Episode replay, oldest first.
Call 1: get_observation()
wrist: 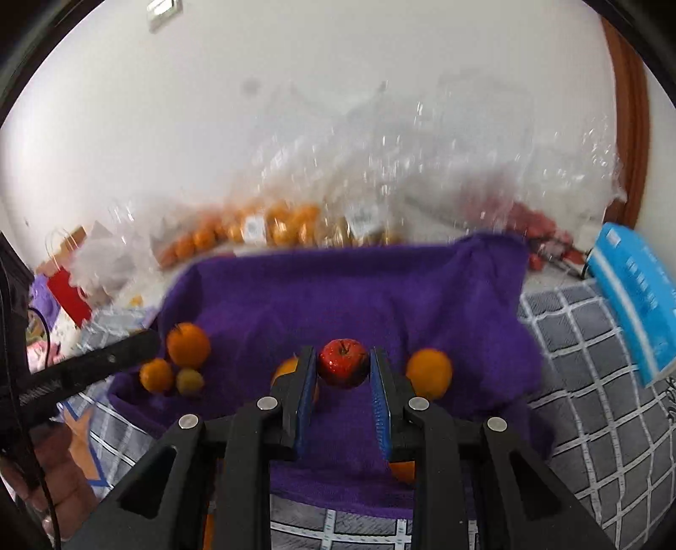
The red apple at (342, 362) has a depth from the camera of 10.9 cm.
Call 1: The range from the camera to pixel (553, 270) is 21.1 cm.
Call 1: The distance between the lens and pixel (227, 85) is 29.3 cm.
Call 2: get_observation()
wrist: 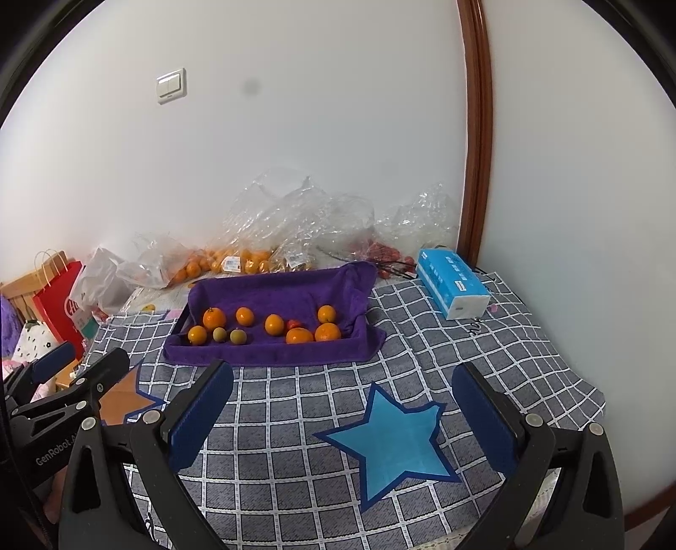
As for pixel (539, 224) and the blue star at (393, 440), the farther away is pixel (539, 224).
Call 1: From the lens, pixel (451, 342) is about 18.2 cm away.
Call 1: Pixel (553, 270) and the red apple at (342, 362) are 25.2 cm apart.
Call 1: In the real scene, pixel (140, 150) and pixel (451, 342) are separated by 65.0 cm, point to point.
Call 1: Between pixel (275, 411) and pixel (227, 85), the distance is 45.6 cm.
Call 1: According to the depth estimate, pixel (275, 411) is 7.4 cm from the camera.
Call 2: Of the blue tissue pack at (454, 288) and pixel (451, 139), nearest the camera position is the blue tissue pack at (454, 288).
